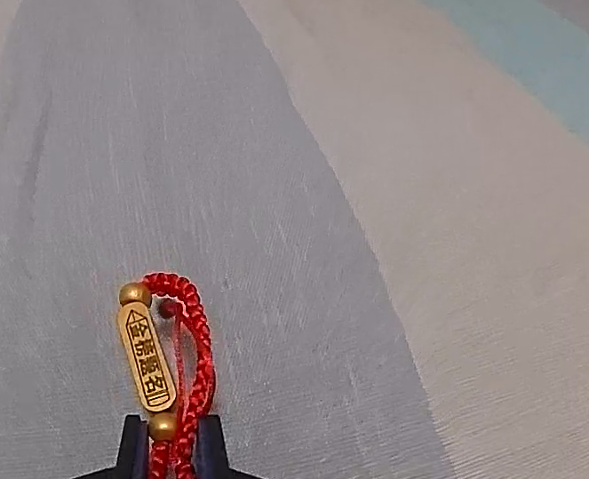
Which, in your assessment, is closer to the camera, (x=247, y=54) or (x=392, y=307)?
(x=392, y=307)

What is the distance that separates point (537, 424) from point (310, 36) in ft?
0.781

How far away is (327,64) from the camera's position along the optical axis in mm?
282

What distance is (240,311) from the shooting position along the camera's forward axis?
16.8 cm

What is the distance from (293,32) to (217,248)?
0.177 meters

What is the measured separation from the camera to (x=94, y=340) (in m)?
0.151

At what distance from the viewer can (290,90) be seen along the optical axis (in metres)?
0.258

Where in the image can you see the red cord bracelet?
[177,395]

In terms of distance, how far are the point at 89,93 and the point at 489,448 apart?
0.222 meters

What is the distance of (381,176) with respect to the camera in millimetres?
222

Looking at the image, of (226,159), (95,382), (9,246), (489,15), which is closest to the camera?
(95,382)

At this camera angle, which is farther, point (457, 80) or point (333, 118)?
point (457, 80)

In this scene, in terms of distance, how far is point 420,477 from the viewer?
0.141m

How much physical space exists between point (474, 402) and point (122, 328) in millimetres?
108

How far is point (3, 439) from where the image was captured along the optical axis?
12.6 centimetres

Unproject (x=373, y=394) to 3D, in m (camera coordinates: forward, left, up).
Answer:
(0.156, -0.024, -0.044)

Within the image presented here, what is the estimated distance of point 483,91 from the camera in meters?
0.288

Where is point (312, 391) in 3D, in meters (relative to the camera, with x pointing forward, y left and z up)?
(0.154, -0.006, -0.043)
